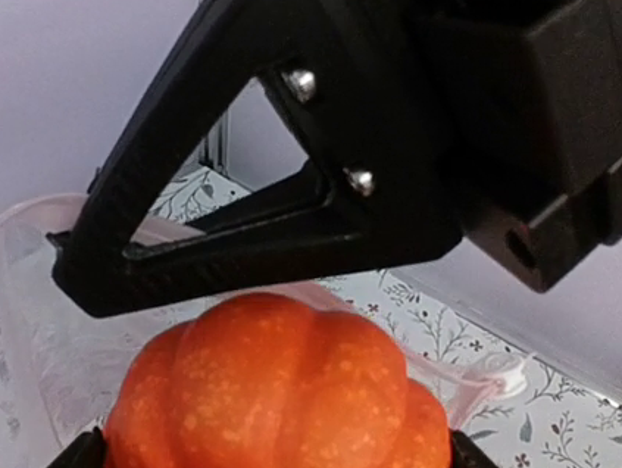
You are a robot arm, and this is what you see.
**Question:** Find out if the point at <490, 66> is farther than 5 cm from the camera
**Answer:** yes

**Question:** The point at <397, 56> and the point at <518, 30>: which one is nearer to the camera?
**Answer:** point at <518, 30>

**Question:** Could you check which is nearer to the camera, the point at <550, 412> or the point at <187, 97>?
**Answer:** point at <187, 97>

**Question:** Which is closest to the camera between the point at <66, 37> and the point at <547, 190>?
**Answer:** point at <547, 190>

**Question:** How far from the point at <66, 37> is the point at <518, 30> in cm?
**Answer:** 52.1

